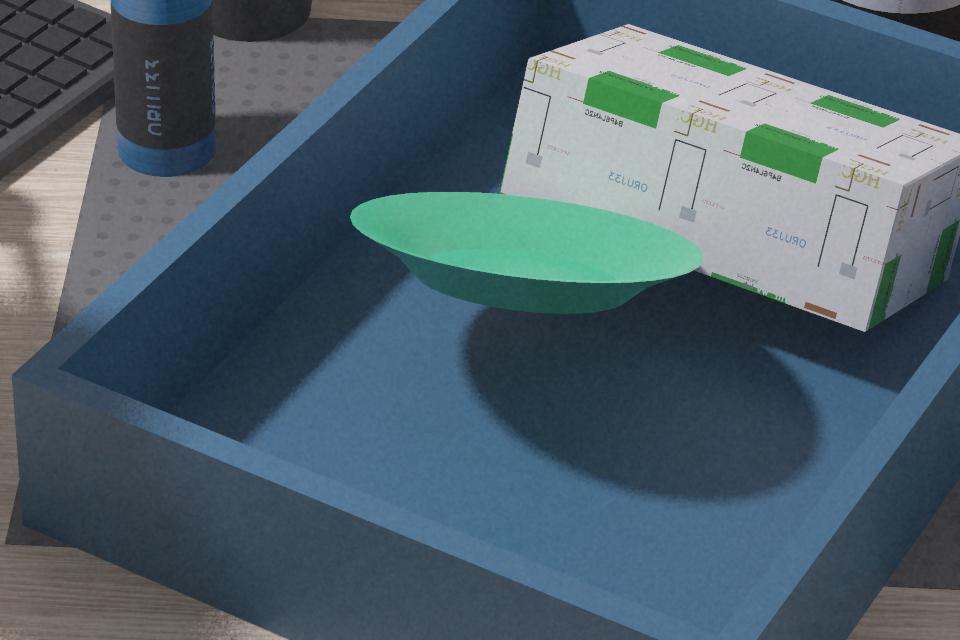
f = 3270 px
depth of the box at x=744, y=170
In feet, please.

I'd say 4.3 ft.

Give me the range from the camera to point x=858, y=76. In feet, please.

About 4.7 ft.

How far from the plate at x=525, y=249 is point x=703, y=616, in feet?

About 0.6 ft, straight-line.

